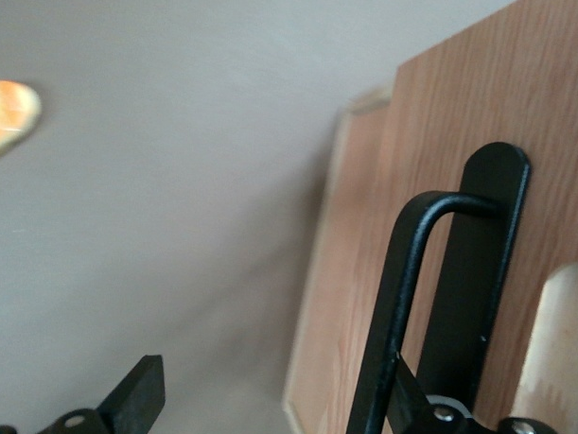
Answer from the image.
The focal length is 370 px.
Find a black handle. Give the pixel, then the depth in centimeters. column 407, row 304, 12.3 cm
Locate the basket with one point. No basket in view, so I can't say.
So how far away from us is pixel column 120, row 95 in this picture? Its depth is about 32.9 cm.
